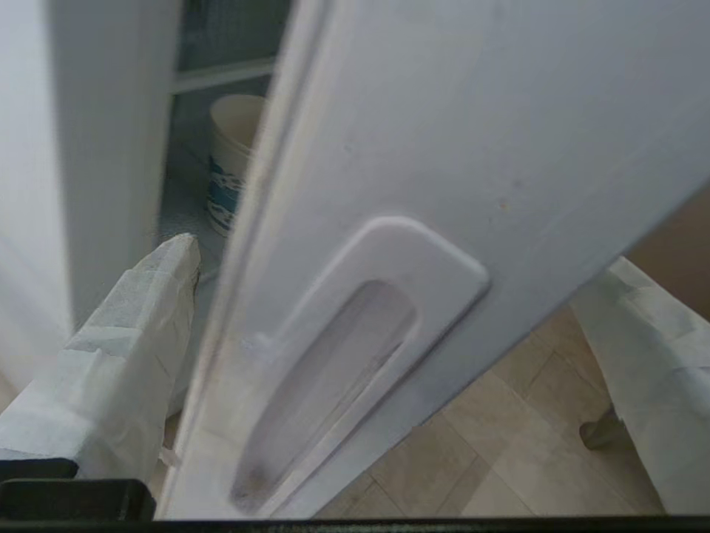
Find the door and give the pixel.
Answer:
(430, 223)

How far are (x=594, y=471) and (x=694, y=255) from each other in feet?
2.694

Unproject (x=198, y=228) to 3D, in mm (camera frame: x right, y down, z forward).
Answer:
(-130, -32, 401)

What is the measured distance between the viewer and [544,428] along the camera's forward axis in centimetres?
159.7

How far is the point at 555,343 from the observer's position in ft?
6.085

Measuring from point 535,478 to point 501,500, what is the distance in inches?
6.18

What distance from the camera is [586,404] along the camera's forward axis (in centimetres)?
172.8

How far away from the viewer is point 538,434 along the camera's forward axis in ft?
5.165

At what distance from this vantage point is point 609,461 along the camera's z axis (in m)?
1.628

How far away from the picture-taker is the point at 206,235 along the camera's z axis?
402mm

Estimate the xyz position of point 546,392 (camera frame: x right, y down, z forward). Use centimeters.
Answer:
(66.5, 44.0, 169.1)

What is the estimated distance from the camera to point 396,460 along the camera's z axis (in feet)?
4.411

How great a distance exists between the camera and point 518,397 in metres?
1.631
